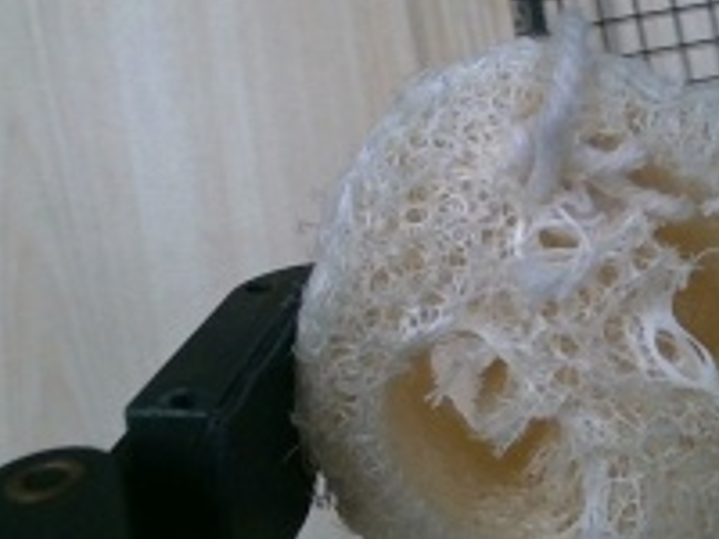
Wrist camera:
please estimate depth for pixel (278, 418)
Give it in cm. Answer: 7.9 centimetres.
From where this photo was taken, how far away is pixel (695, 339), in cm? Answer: 6.6 centimetres.
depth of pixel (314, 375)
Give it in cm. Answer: 7.2 centimetres.
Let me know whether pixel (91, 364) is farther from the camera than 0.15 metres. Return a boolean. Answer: True
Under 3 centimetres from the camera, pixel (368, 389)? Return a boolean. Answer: False
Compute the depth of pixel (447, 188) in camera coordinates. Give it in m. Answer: 0.063 metres.
